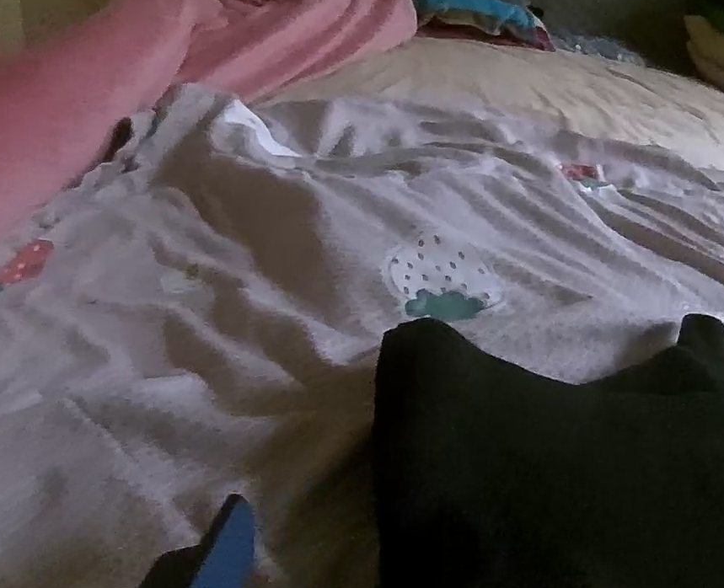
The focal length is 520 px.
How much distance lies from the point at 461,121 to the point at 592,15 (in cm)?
146.9

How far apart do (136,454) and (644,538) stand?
165 millimetres

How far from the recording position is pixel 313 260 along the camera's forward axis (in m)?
0.26

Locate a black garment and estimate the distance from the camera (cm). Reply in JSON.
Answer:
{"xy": [680, 500], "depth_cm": 12.9}

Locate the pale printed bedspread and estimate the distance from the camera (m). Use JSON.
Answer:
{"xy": [217, 349], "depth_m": 0.213}

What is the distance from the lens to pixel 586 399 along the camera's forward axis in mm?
162

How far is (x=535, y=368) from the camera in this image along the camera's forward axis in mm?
195

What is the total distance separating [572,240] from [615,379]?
139 mm

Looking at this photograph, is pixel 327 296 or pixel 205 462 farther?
pixel 327 296

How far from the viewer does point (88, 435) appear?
0.17 metres

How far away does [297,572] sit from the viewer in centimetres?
13.1

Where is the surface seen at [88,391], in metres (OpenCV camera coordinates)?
(-0.108, 0.034, 0.182)

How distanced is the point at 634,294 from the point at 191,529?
24.3 cm

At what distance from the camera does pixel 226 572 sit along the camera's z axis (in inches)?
3.49

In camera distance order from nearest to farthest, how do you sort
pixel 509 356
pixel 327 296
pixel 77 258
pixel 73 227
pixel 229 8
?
pixel 509 356 < pixel 327 296 < pixel 77 258 < pixel 73 227 < pixel 229 8

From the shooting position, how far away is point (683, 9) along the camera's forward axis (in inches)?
55.93

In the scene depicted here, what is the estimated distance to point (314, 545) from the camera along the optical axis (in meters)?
0.14

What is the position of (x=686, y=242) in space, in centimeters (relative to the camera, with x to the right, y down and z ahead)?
(23.8, -4.7, 33.2)

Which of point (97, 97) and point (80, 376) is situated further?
point (97, 97)
